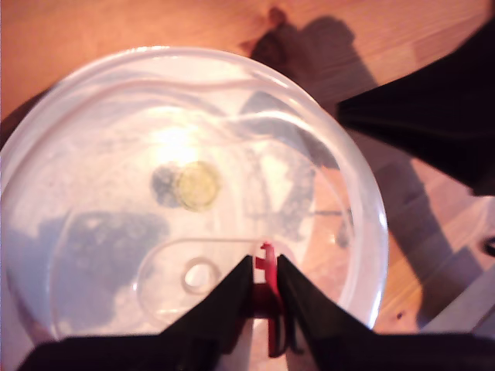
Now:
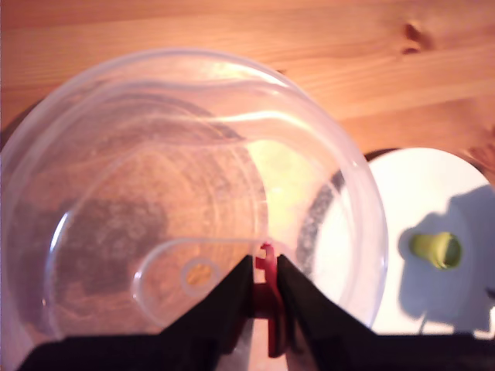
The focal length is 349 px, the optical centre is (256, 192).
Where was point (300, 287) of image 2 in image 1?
on the gripper
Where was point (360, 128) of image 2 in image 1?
[53, 33]
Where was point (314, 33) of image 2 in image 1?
out of view
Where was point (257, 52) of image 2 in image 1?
out of view
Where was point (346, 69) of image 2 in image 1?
out of view
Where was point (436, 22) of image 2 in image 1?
out of view
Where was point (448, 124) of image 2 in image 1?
[199, 12]
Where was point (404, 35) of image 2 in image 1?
out of view
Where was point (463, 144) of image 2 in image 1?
[229, 39]
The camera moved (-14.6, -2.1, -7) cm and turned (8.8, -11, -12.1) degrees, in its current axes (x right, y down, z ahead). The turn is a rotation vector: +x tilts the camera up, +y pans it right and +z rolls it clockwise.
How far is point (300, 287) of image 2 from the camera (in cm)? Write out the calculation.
In image 1: it moves with the camera, so can't triangulate
Estimated depth ≈ 10.3 cm
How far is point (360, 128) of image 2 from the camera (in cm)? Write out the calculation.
In image 1: (53, 33)
Lens distortion: small
With the camera's turn undone = (53, 33) rotated by (-8.8, 11, 12.1) degrees = (170, 76)
Parallax in x = 170 - 360 = -190 px
Pixels from centre = 170 - 256 = -86 px
Depth = (focal length * move right - pixels from centre * move ahead) / parallax = (349 * (-14.6) - (-86) * (-7)) / (-190) = (-5095.4 - 602) / (-190) = -5697.4 / (-190) = 30.0 cm
